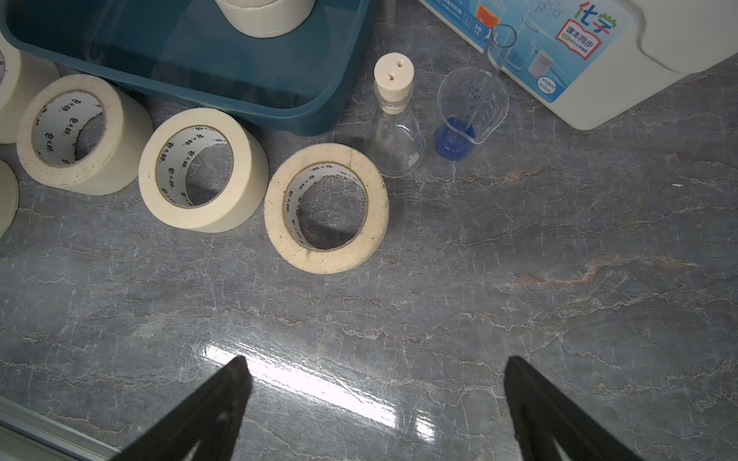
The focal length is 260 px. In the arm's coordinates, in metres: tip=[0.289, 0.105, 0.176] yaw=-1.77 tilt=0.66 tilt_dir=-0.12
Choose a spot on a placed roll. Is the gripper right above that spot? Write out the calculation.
Placed roll: at (321, 160)
Spot straight below the gripper: (386, 313)
Gap right in the image: about -0.063 m
Gap up in the image: about 0.135 m
Image right, in the arm's axes = (cos(yaw), sin(yaw)) = (cos(-1.77), sin(-1.77)) = (-0.198, -0.980)
Image up, in the arm's axes = (-sin(yaw), cos(yaw)) = (0.980, -0.198)
Move = gap right * image right + gap up * image up = -0.063 * (-0.198, -0.980) + 0.135 * (0.980, -0.198) = (0.145, 0.035) m
Target = tip + move = (0.289, 0.105) + (0.145, 0.035) = (0.434, 0.140) m
Distance to move = sqrt(0.145^2 + 0.035^2) = 0.149 m
Lined up (within 0.02 m)? 0.149 >= 0.02, so no
